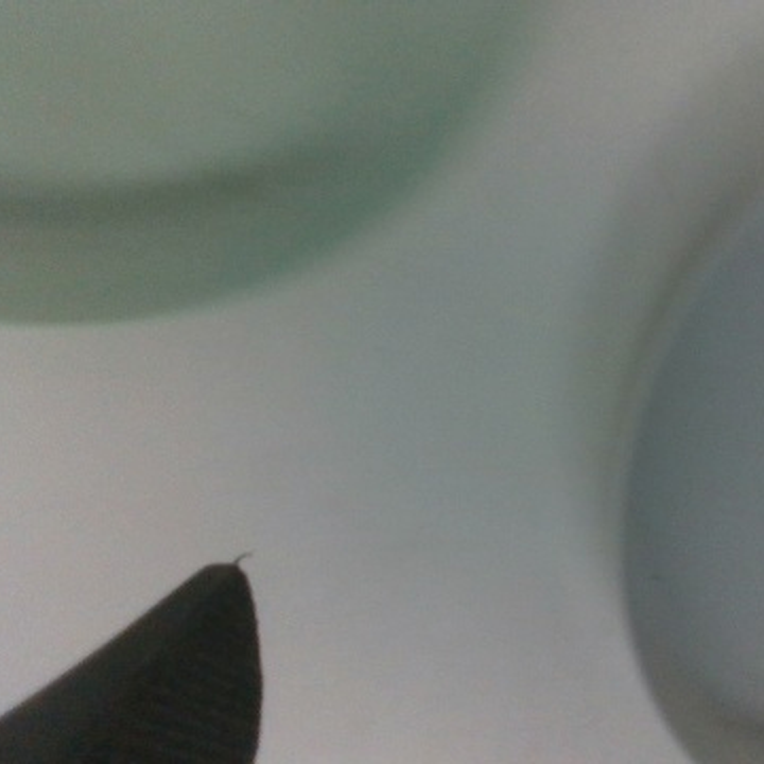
Approach-axis distance from fingertips to the mint green bowl at column 136, row 149, please.
Answer: Around 3.4 inches forward.
How far above or below the gripper's pointing line does the mint green bowl at column 136, row 149 sit in the in-hand camera?
Answer: Move 1.9 inches up.
L/R offset to the mint green bowl at column 136, row 149 from the tips?
Answer: That's 3.0 inches to the left.
